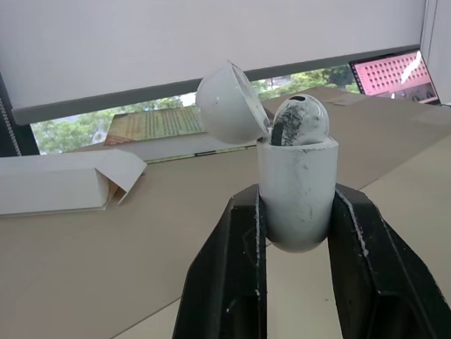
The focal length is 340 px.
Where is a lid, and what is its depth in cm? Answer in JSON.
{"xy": [233, 113], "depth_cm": 7.3}
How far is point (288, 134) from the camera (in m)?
0.080
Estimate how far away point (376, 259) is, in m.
0.063
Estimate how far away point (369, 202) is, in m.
0.076
